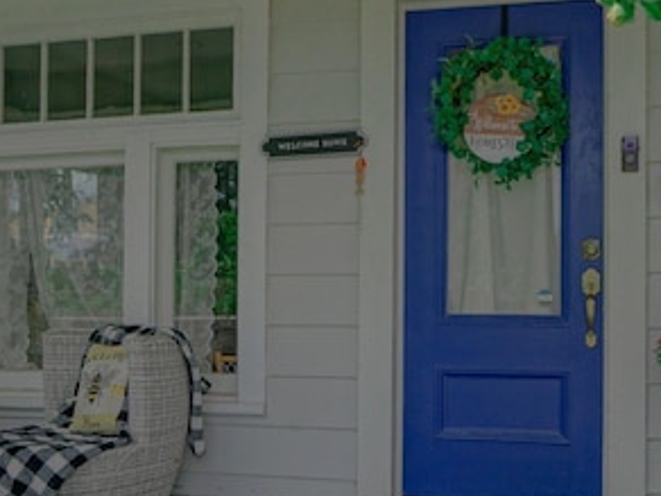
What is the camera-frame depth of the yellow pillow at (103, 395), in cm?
326.4
